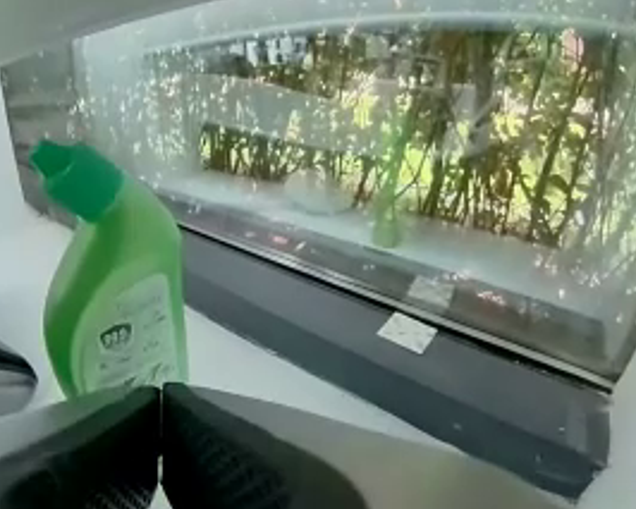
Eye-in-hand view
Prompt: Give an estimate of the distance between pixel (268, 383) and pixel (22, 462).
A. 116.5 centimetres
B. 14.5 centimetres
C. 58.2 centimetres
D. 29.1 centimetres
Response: D.

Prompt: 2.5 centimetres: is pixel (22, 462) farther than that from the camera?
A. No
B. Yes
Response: B.

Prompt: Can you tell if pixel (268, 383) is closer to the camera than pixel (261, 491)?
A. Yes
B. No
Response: B.

